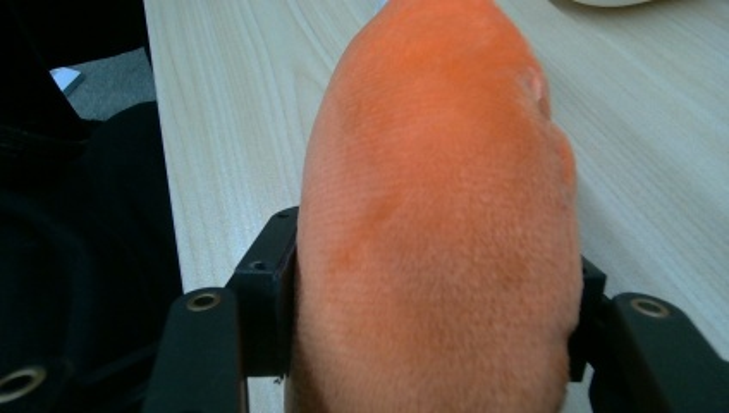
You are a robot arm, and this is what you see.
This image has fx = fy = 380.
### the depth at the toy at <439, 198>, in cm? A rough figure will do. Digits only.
6

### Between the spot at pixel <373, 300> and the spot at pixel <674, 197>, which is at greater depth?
spot at pixel <674, 197>

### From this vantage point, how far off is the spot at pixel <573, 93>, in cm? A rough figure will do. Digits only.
14

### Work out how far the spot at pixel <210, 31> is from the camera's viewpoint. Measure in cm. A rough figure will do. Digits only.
20

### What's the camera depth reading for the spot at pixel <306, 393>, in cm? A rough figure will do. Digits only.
7

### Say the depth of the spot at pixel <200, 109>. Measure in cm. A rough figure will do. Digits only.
18

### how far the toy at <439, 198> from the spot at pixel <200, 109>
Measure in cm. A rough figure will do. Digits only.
15

